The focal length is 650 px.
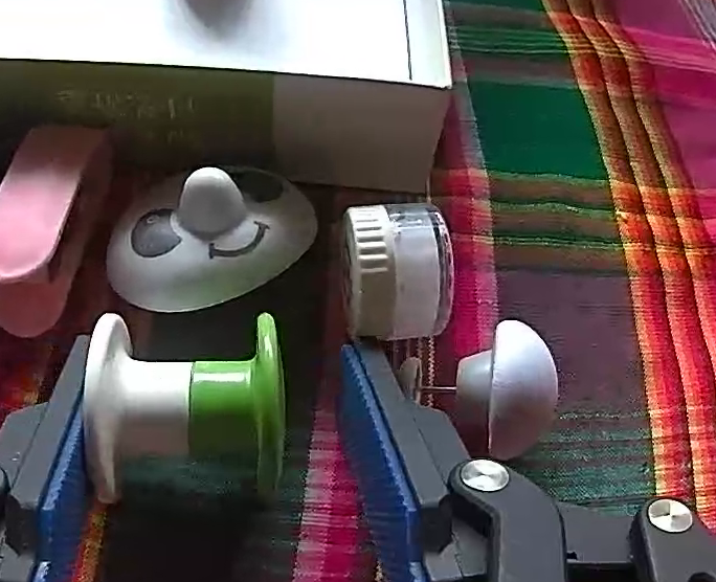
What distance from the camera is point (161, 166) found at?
147 millimetres

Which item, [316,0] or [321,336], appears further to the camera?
[316,0]

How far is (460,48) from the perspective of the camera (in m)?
0.188

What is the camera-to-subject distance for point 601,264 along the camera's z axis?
15.3cm

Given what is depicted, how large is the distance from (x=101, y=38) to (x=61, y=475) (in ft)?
0.477

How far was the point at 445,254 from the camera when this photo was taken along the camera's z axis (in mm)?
120

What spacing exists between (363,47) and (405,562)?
147 mm

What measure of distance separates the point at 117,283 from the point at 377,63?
102 millimetres

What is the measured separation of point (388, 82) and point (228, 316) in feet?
0.195

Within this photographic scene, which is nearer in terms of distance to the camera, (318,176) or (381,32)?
(318,176)

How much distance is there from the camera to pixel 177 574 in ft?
0.355

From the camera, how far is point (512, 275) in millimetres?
149

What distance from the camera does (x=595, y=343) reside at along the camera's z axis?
142 mm

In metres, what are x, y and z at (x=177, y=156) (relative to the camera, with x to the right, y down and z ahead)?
(-0.042, -0.031, 0.143)

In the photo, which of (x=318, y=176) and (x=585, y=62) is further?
(x=585, y=62)

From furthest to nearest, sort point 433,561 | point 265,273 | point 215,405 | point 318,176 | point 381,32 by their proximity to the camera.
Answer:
point 381,32, point 318,176, point 265,273, point 215,405, point 433,561

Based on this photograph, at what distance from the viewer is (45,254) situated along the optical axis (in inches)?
4.36

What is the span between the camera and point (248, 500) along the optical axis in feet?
0.385

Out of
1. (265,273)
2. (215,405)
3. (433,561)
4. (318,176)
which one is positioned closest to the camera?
(433,561)

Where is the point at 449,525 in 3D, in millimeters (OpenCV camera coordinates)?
(13, 31, 82)

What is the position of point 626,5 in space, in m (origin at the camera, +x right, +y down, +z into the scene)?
(0.108, -0.101, 0.214)

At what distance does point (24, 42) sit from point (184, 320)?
4.43 inches

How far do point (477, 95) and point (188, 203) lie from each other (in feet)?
0.319
